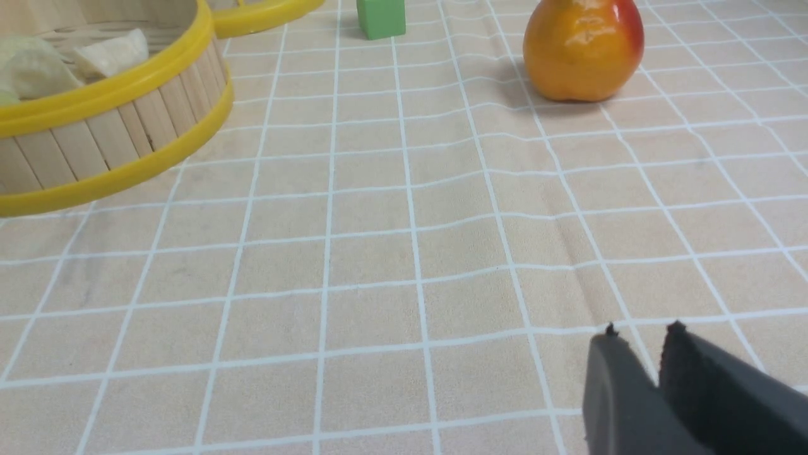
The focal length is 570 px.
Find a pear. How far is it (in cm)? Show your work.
Pixel: (581, 47)
Endpoints: (522, 51), (643, 51)
Span in the image = 643 - 522 = 121 px
Real span ≈ 7.9 cm
Depth = focal length × real span / span in the image = 570 × 7.9 / 121 = 37.2 cm
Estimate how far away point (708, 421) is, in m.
0.088
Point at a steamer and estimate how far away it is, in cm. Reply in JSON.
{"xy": [95, 145], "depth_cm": 33.5}
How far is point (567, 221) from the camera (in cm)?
32.0
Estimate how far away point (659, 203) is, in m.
0.327
